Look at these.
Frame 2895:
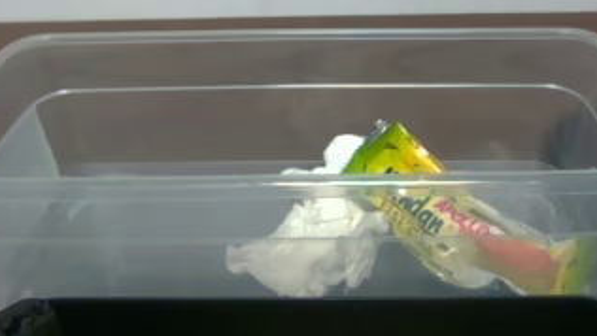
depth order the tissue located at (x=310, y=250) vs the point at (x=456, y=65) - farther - The point at (x=456, y=65).
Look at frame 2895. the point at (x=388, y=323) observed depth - 26.6 cm.
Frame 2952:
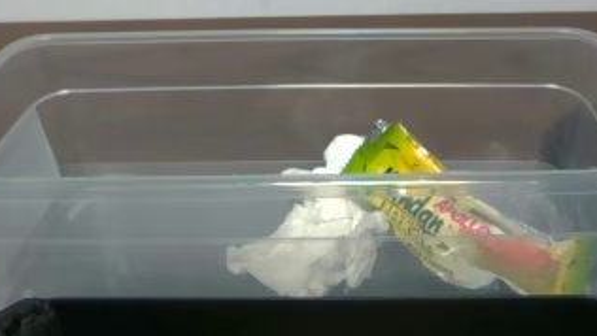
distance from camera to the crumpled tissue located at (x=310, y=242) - 24.7 cm.
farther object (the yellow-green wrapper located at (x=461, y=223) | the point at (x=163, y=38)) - The point at (x=163, y=38).
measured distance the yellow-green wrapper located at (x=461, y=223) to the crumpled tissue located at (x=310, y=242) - 6.0 cm.
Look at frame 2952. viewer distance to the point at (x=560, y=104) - 33.1 cm.
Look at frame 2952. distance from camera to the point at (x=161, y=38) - 33.5 cm.
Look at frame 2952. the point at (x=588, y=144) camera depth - 31.2 cm.
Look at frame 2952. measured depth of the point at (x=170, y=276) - 26.3 cm.
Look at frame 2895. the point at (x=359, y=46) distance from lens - 32.8 cm.
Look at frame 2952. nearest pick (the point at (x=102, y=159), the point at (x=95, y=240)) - The point at (x=95, y=240).
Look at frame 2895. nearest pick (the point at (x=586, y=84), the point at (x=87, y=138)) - The point at (x=586, y=84).
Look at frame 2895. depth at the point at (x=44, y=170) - 35.5 cm.
